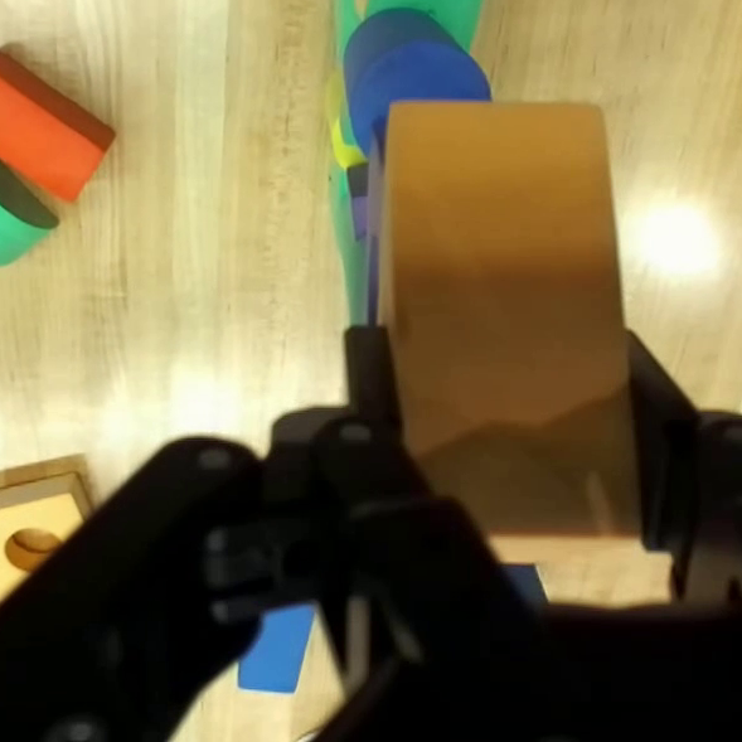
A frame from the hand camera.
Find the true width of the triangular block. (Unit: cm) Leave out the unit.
3.9
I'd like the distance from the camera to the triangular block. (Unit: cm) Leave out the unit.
15.8
